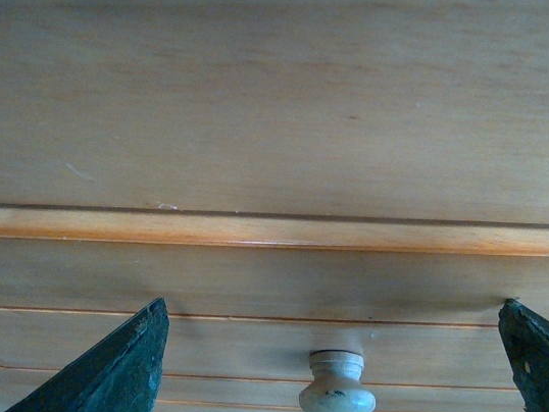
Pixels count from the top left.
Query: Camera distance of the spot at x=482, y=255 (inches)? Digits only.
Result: 3.2
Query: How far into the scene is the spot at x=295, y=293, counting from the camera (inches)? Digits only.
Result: 3.8
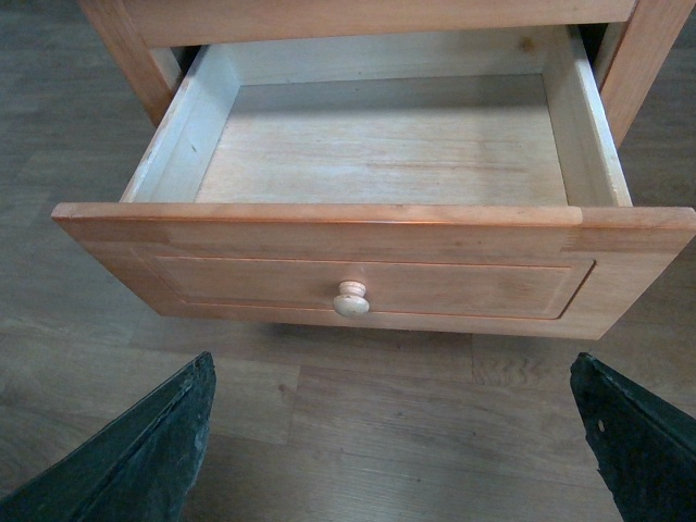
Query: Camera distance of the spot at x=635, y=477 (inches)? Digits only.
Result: 3.1
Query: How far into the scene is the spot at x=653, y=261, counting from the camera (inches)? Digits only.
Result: 9.4
